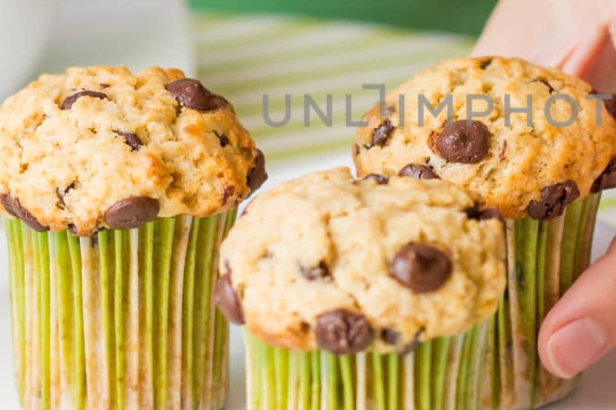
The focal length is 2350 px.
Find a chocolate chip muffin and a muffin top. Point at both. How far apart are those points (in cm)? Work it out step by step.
Chocolate chip muffin: at (362, 362), depth ≈ 46.9 cm
Muffin top: at (360, 263), depth ≈ 47.0 cm
Difference across the image ≈ 1.9 cm
Depth difference = 47.0 - 46.9 = 0.1 cm
Total distance = √(difference across the image² + depth difference²) = √(1.9² + 0.1²) = 1.9 cm
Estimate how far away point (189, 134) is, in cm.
53.1
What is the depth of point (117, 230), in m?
0.52
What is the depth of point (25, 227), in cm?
52.6
